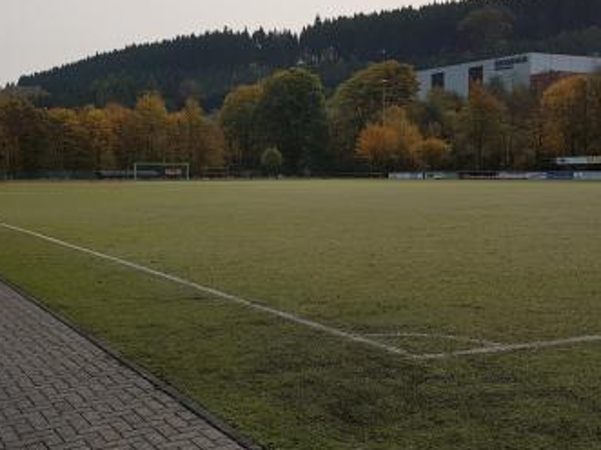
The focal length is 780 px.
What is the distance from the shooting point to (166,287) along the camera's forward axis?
1110 centimetres

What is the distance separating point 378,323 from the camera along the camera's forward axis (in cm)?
853

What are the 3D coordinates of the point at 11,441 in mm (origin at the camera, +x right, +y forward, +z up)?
(-1901, 5063, -1429)

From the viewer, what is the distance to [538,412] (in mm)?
5562

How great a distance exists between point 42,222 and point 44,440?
20246 millimetres

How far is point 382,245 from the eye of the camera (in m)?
16.3

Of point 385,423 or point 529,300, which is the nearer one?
point 385,423

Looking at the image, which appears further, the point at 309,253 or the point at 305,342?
the point at 309,253

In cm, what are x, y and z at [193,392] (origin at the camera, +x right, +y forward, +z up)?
(-83, 604, -130)

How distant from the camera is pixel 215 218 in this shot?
25079 millimetres

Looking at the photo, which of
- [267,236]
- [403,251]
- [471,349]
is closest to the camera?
[471,349]

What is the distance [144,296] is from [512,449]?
6.45 m

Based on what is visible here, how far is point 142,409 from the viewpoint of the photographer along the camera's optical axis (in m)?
5.69

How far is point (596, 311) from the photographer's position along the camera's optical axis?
9206mm

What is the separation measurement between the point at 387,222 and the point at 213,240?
6639 millimetres

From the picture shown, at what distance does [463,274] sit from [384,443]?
7.29m

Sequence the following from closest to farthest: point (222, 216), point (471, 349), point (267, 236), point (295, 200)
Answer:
point (471, 349) → point (267, 236) → point (222, 216) → point (295, 200)

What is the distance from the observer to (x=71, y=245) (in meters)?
16.9

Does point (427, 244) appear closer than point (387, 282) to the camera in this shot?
No

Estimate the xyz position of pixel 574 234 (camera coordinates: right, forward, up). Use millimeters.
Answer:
(6188, 18182, -216)

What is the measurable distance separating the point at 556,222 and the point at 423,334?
15.0 metres

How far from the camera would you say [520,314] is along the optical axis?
8968 millimetres

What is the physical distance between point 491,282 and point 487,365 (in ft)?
15.1
